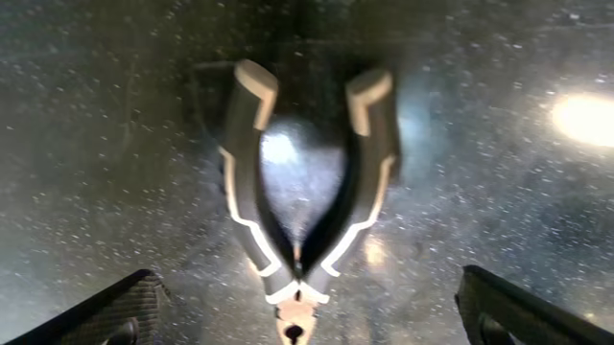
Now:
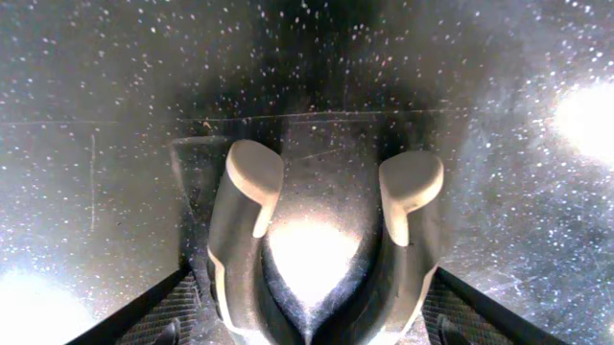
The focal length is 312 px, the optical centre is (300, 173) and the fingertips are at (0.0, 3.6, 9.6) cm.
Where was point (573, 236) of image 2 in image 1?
[497, 147]
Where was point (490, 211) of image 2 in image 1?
[433, 125]
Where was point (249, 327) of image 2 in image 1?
[252, 218]
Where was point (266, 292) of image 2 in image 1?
[263, 200]
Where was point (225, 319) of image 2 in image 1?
[233, 212]
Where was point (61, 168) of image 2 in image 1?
[106, 89]
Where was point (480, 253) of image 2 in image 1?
[428, 162]
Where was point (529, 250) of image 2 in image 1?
[466, 162]
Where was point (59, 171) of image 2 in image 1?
[104, 92]
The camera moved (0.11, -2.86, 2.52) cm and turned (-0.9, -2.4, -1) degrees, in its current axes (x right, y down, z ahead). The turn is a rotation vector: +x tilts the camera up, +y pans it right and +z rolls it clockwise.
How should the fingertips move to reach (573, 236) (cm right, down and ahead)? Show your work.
In image 1: (497, 147)
Lens distortion: small
Corrected for the turn = (497, 147) rotated by (0.9, 2.4, 1) degrees = (517, 145)
Disparity in y = 145 − 236 = -91 px
Pixels from centre = 145 − 173 = -28 px
Depth = (focal length × move down − pixels from centre × move ahead) ÷ disparity = (312 × (-2.86) − (-28) × 2.52) ÷ (-91) = (-892.32 − (-70.56)) ÷ (-91) = -821.76 ÷ (-91) = 9.0 cm
Right of the camera = (x − centre x) × depth ÷ focal length = (573 − 300) × 9.0 ÷ 312 = 7.9 cm
Down from the camera = (y − centre y) × depth ÷ focal length = (236 − 173) × 9.0 ÷ 312 = 1.8 cm
From the fingertips = (right, down, depth) − fingertips = (7.9, 1.8, 9.0) − (0.0, 3.6, 9.6) = (7.9, -1.8, -0.6) cm
Between the fingers? no
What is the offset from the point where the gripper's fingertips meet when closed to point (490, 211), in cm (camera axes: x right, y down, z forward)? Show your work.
In image 1: (433, 125)
Lens distortion: small
Corrected for the turn = (433, 125) rotated by (0.9, 2.4, 1) degrees = (450, 121)
Disparity in y = 121 − 211 = -90 px
Pixels from centre = 121 − 173 = -52 px
Depth = (focal length × move down − pixels from centre × move ahead) ÷ disparity = (312 × (-2.86) − (-52) × 2.52) ÷ (-90) = (-892.32 − (-131.04)) ÷ (-90) = -761.28 ÷ (-90) = 8.5 cm
Right of the camera = (x − centre x) × depth ÷ focal length = (490 − 300) × 8.5 ÷ 312 = 5.2 cm
Down from the camera = (y − centre y) × depth ÷ focal length = (211 − 173) × 8.5 ÷ 312 = 1.0 cm
From the fingertips = (right, down, depth) − fingertips = (5.2, 1.0, 8.5) − (0.0, 3.6, 9.6) = (5.2, -2.6, -1.1) cm
Between the fingers? no
